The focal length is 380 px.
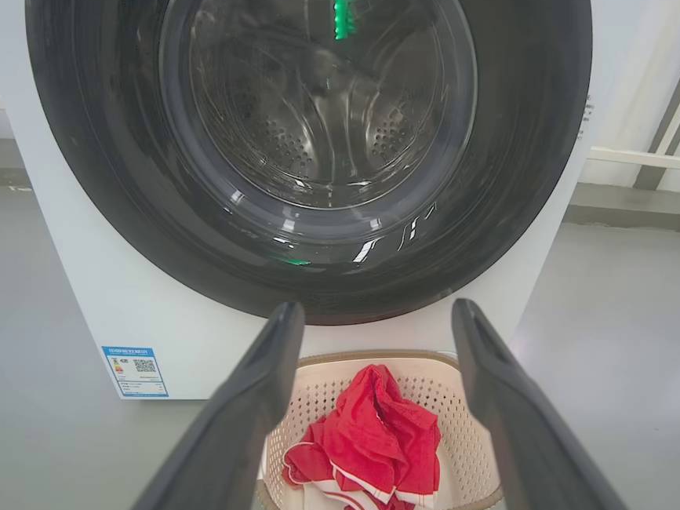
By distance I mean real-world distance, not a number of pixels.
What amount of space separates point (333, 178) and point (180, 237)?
0.616 ft

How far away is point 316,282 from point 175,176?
0.632ft

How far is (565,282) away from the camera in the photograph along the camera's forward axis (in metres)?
1.06

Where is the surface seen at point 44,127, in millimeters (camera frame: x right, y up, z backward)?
(-307, 133, -423)

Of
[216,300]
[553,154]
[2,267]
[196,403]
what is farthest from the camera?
[2,267]

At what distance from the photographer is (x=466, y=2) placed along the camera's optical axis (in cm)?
32.7

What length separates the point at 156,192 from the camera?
42.5 centimetres

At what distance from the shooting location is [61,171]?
447 mm

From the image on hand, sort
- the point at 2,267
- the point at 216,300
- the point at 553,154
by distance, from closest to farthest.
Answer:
the point at 553,154 < the point at 216,300 < the point at 2,267

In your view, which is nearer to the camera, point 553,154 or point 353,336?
point 553,154

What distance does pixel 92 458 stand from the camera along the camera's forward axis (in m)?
0.57

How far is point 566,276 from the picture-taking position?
109.3 centimetres

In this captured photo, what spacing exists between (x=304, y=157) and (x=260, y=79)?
93 mm

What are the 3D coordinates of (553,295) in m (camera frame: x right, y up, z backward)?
(0.598, -0.113, -1.002)

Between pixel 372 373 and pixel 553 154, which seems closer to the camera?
pixel 553 154

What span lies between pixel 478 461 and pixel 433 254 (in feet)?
0.96

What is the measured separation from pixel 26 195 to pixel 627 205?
2127 millimetres

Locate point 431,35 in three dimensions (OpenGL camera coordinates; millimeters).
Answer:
(88, 208, -361)

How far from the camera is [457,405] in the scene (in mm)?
544

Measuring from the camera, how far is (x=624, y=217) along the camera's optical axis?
1368 mm

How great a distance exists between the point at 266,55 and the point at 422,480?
513 millimetres

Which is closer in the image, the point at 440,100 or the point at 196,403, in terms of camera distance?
the point at 440,100

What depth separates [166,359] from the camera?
1.941ft
